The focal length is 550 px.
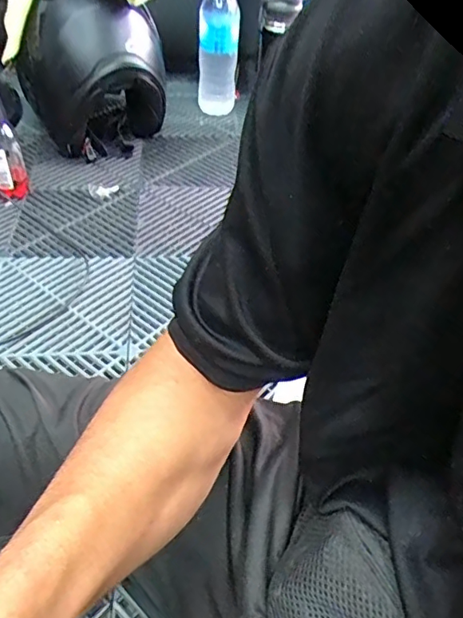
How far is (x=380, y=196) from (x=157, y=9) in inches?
41.79

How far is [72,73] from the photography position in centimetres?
93.6

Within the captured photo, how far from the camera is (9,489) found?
436mm

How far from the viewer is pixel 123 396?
0.336m

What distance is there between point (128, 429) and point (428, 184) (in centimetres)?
20.2

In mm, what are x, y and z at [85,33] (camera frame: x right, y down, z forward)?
(-244, -456, 931)

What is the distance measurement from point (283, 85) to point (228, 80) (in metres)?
0.957

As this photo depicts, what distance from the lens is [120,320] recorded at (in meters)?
0.745

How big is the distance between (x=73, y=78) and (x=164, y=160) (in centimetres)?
20.8

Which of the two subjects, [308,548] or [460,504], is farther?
[308,548]

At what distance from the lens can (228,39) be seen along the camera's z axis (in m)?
1.100

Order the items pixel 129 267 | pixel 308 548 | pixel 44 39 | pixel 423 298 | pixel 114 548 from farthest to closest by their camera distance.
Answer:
pixel 44 39 > pixel 129 267 > pixel 308 548 > pixel 114 548 > pixel 423 298

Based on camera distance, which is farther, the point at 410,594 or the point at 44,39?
the point at 44,39

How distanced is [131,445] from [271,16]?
2.989 ft

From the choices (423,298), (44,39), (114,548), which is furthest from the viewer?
(44,39)

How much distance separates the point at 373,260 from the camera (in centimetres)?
25.6

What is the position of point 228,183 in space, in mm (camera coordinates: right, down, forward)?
(-5, -225, 997)

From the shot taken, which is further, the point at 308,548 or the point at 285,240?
the point at 308,548

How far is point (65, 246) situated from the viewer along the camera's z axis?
2.772 ft

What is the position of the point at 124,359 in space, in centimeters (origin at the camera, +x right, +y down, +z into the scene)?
(-13.7, 6.6, 70.0)

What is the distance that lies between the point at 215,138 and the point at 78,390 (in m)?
0.790

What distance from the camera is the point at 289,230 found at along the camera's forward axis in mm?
286

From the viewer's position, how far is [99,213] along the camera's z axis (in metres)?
0.919
